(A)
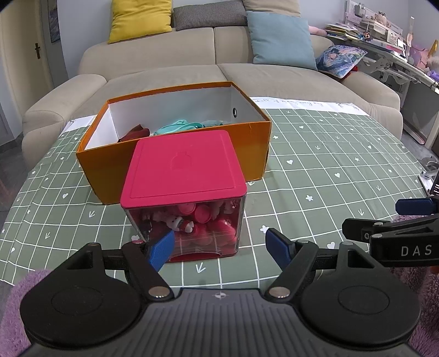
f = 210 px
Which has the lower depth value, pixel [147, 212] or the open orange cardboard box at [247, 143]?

Pixel [147, 212].

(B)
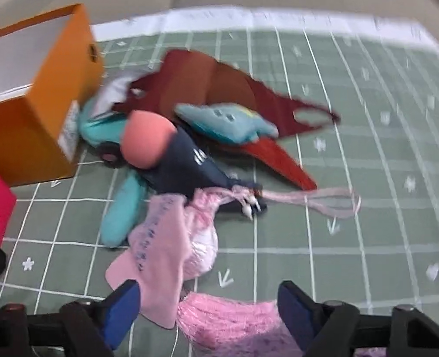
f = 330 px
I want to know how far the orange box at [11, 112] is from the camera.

About 23.8 cm.

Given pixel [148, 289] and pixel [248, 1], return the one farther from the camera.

Pixel [248, 1].

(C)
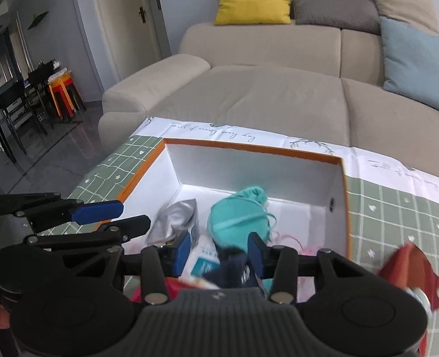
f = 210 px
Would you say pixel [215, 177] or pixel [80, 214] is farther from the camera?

Pixel [215, 177].

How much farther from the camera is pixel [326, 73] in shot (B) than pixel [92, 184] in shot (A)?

13.5 cm.

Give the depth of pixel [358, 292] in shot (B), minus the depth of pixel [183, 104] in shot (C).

-50.7 cm.

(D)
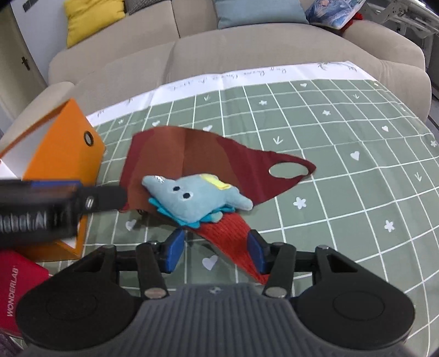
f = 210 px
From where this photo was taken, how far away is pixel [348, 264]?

About 7.2 cm.

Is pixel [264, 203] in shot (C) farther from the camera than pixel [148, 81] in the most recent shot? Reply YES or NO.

NO.

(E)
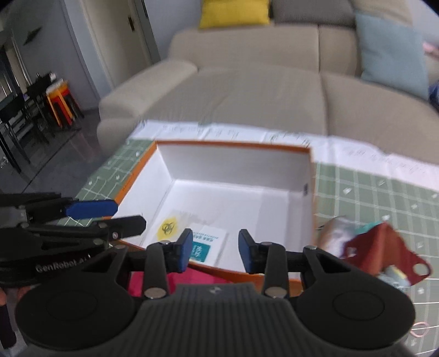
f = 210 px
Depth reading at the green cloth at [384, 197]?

About 32.3 cm.

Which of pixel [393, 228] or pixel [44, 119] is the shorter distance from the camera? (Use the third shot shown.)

Pixel [393, 228].

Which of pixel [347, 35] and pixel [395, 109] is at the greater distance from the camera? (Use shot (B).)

Pixel [347, 35].

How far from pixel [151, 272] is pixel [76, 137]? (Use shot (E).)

About 238.9 cm.

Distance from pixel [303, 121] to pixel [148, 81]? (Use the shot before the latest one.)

About 44.8 cm.

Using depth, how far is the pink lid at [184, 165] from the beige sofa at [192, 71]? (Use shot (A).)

About 88.4 cm.

